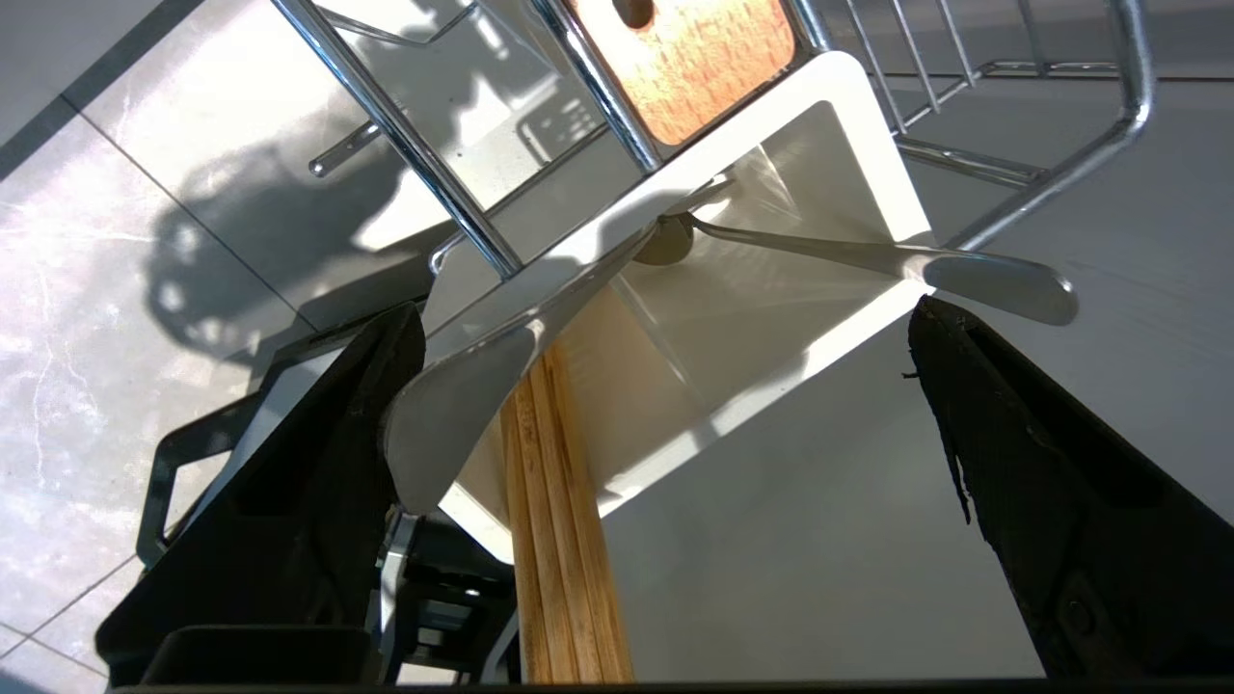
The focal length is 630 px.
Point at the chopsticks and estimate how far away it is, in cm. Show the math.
Position in the image: (558, 541)
Edge pixels: (509, 522), (597, 512)
Size in the image = √((597 - 509)² + (522 - 512)²) = 89 px
True size ≈ 2.6 cm
Distance = focal length · true size / size in the image = 630 · 2.6 / 89 = 18.4 cm
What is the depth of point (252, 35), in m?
0.597
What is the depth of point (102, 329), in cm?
68.7
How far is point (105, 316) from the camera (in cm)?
68.2
